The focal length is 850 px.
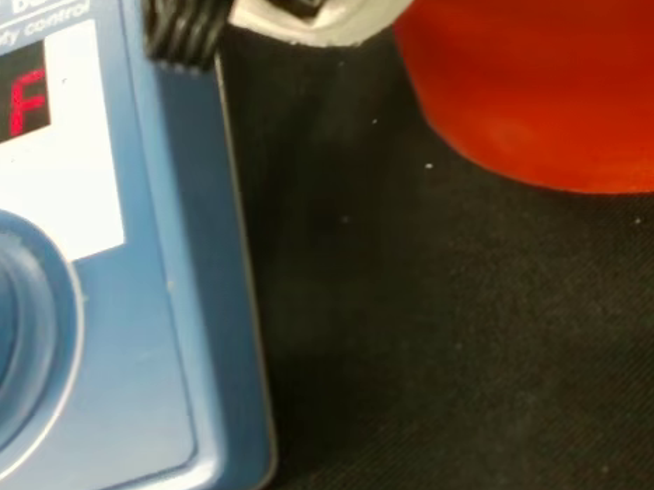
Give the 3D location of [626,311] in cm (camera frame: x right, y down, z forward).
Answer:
(4.6, 1.0, 13.0)

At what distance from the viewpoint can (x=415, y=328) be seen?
142mm

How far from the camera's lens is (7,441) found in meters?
0.114

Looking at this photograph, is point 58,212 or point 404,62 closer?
point 58,212

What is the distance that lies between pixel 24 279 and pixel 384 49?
10.3cm

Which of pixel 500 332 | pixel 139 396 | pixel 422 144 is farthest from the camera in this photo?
pixel 422 144

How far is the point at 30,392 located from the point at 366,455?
49mm

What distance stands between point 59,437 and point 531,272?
2.99 inches

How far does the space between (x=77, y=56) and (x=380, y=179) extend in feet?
0.200

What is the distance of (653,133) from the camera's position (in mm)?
131

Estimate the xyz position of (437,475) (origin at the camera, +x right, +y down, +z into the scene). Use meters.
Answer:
(0.016, 0.033, 0.125)

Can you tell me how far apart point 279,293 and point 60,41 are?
57 millimetres

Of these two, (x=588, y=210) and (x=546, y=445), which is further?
(x=588, y=210)

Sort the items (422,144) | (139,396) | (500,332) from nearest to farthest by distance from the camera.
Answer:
(139,396) → (500,332) → (422,144)

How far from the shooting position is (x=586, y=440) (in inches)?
4.72

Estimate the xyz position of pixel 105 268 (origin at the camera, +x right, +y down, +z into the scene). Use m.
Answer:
(-0.030, 0.003, 0.119)

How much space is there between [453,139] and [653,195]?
39 mm

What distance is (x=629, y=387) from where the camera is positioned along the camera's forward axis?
122 millimetres

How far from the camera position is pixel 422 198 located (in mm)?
159

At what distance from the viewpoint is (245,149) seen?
18.6 centimetres

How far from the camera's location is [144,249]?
11.7cm

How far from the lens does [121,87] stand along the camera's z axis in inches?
5.03
